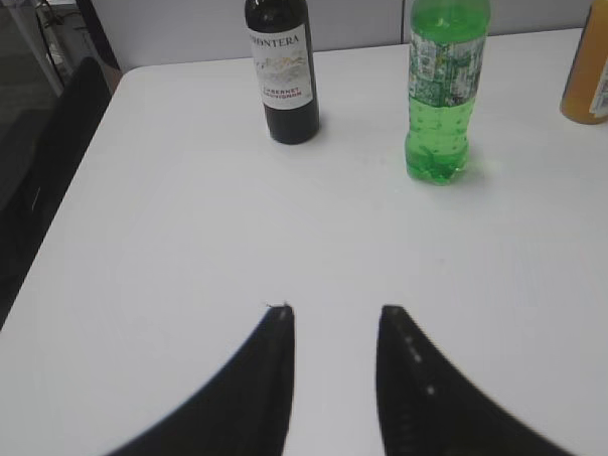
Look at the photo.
Q: How far is the sprite at (x=443, y=81) from the end of the gripper fingers? Use cm.
A: The gap is 32.6cm.
